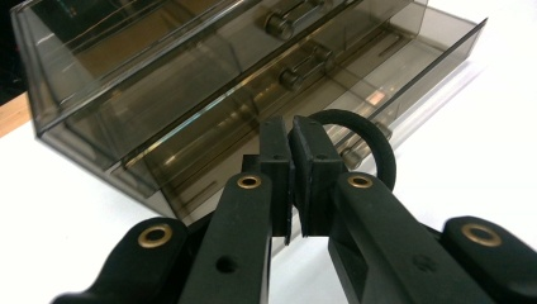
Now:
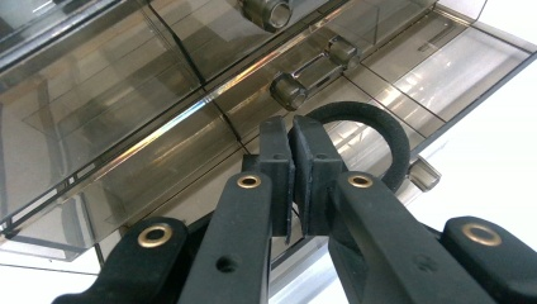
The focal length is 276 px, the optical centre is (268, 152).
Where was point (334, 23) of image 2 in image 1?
[317, 37]
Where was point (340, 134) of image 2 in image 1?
hidden
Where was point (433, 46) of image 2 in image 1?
[389, 52]
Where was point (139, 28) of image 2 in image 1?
[212, 38]
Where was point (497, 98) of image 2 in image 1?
[433, 85]
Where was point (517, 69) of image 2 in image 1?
[435, 62]
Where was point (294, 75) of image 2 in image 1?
[294, 69]
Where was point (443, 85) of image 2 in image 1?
[397, 78]
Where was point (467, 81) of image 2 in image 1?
[413, 75]
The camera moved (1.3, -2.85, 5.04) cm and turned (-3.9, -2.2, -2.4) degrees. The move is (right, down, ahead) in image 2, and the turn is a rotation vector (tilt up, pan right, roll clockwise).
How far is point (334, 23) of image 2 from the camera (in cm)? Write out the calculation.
Same point in image 1: (317, 37)
Lens distortion: small
With the camera's turn undone = (317, 37) rotated by (3.9, 2.2, 2.4) degrees = (335, 16)
Parallax in y = 16 - 23 = -7 px, too small to triangulate
Depth by eye ≈ 10.4 cm
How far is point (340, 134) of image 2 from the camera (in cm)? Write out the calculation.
Same point in image 1: hidden, so can't triangulate
Depth by eye ≈ 14.2 cm
